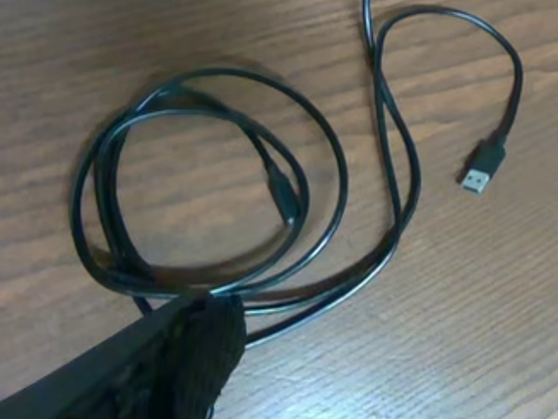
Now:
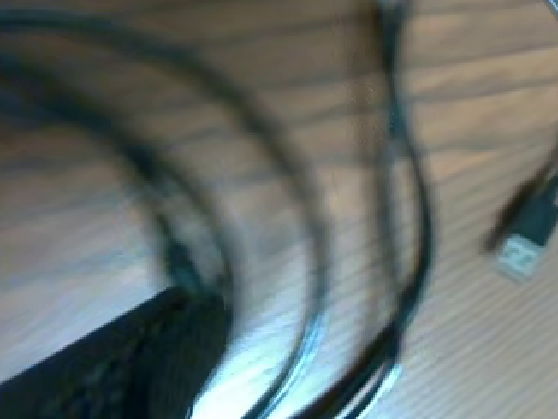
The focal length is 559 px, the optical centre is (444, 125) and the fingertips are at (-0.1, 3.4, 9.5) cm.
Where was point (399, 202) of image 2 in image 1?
[396, 153]
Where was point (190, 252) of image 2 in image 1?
[287, 179]
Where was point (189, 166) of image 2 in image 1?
[273, 134]
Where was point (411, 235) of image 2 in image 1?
[405, 172]
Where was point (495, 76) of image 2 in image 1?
[452, 78]
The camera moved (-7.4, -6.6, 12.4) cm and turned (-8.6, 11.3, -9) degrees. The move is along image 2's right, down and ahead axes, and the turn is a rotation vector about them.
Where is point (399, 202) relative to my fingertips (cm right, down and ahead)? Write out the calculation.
Match in image 1: (396, 153)
Lens distortion: small
Corrected for the turn = (396, 153) rotated by (8.6, -11.3, 9) degrees = (284, 51)
Shift in y = 51 - 202 = -151 px
Pixels from centre = 51 - 125 = -74 px
Depth = (focal length * move down - pixels from centre * move ahead) / shift = (559 * (-6.6) - (-74) * 12.4) / (-151) = (-3689.4 - (-917.6)) / (-151) = -2771.8 / (-151) = 18.4 cm
Right of the camera = (x - centre x) * depth / focal length = (399 - 444) * 18.4 / 559 = -1.5 cm
Down from the camera = (y - centre y) * depth / focal length = (202 - 125) * 18.4 / 559 = 2.5 cm
Offset = (right, down, depth) - fingertips = (-1.5, 2.5, 18.4) - (-0.1, 3.4, 9.5) = (-1.4, -0.9, 8.9) cm
Between the fingers? no
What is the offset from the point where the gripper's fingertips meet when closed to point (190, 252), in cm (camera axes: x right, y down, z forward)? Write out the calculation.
Match in image 1: (287, 179)
Lens distortion: small
Corrected for the turn = (287, 179) rotated by (8.6, -11.3, 9) degrees = (159, 59)
Shift in y = 59 - 252 = -193 px
Pixels from centre = 59 - 125 = -66 px
Depth = (focal length * move down - pixels from centre * move ahead) / shift = (559 * (-6.6) - (-66) * 12.4) / (-193) = (-3689.4 - (-818.4)) / (-193) = -2871 / (-193) = 14.9 cm
Right of the camera = (x - centre x) * depth / focal length = (190 - 444) * 14.9 / 559 = -6.8 cm
Down from the camera = (y - centre y) * depth / focal length = (252 - 125) * 14.9 / 559 = 3.4 cm
Offset = (right, down, depth) - fingertips = (-6.8, 3.4, 14.9) - (-0.1, 3.4, 9.5) = (-6.7, 0.0, 5.4) cm
Between the fingers? no
